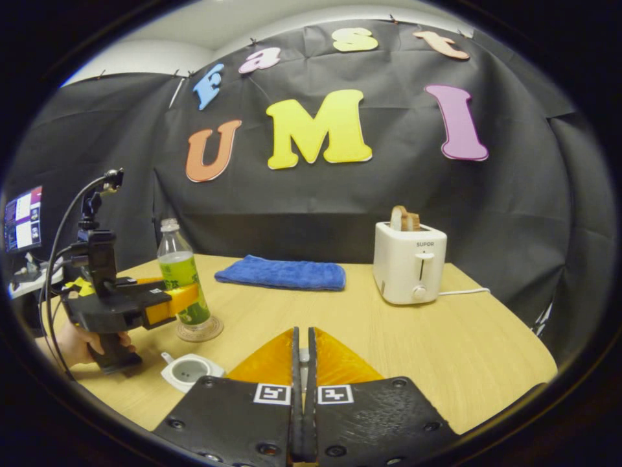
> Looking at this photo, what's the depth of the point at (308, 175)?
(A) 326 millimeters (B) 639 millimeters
(B) 639 millimeters
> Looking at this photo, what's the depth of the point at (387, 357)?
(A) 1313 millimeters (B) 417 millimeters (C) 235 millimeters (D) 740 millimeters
(C) 235 millimeters
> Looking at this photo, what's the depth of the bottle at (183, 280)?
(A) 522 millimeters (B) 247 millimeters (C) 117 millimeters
(B) 247 millimeters
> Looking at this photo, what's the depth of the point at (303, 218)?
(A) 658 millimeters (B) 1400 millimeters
(A) 658 millimeters
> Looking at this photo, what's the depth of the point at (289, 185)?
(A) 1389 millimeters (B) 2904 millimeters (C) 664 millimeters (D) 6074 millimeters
(C) 664 millimeters
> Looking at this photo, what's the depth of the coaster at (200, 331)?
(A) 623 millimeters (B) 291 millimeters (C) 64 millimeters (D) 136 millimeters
(B) 291 millimeters
